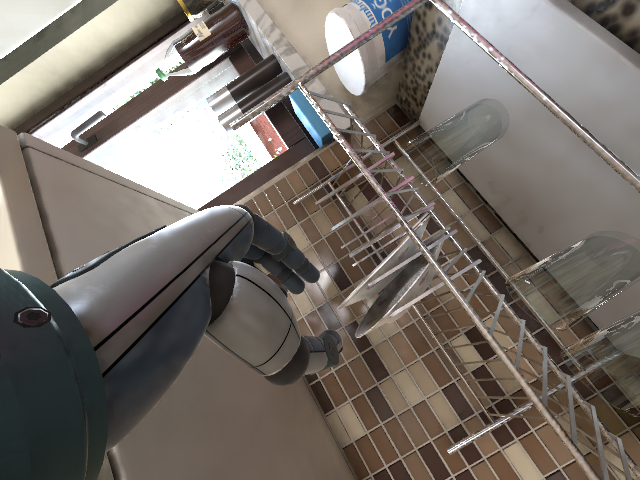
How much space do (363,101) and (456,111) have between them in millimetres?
225

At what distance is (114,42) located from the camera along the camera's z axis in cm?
78.0

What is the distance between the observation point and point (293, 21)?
0.582 meters

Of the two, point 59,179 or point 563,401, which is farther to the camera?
point 563,401

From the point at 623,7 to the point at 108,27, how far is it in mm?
1195

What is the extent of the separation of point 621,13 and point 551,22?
0.042m

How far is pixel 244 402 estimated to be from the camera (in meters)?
0.247

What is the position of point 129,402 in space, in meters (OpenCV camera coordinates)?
(-0.040, 0.034, 0.048)

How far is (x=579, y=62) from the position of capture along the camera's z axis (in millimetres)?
200

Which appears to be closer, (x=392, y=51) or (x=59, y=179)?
(x=59, y=179)

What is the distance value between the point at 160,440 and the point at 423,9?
54.2cm

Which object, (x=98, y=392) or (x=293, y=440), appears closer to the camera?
(x=98, y=392)

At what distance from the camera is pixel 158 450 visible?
15.3 cm

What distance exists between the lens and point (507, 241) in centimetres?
40.5

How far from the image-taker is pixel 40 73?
0.750m

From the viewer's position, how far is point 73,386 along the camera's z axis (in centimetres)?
3.7

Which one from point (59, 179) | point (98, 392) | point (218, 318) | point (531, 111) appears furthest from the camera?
point (531, 111)

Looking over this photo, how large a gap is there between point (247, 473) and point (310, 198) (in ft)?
1.332

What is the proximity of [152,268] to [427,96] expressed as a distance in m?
0.464

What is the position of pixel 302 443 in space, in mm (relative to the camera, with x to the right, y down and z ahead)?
(-23, 264, 297)

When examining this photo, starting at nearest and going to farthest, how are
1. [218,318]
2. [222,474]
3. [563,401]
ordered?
1. [218,318]
2. [222,474]
3. [563,401]

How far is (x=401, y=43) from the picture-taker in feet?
1.230

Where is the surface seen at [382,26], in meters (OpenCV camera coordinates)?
(0.060, -0.205, 0.220)
